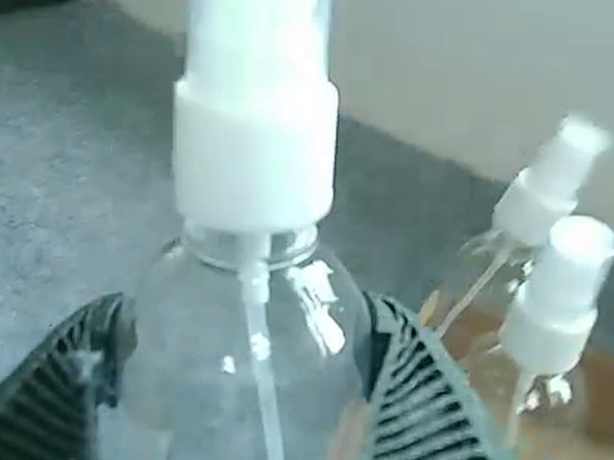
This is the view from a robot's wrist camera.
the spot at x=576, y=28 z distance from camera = 428 mm
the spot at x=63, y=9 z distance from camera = 677 mm
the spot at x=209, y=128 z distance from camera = 92 mm
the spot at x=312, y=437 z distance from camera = 113 mm
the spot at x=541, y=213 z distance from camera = 241 mm
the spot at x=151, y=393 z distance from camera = 110 mm
